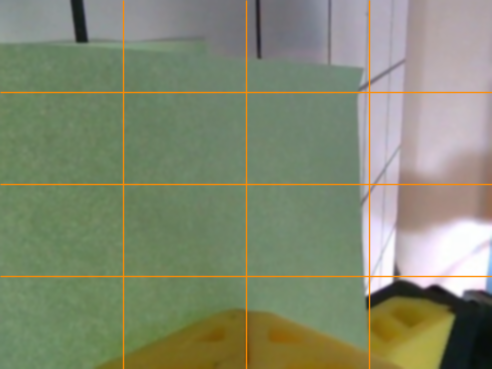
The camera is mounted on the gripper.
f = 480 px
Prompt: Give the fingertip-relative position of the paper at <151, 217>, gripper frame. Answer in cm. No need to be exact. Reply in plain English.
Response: About 2 centimetres to the left, 2 centimetres up and 1 centimetre forward.

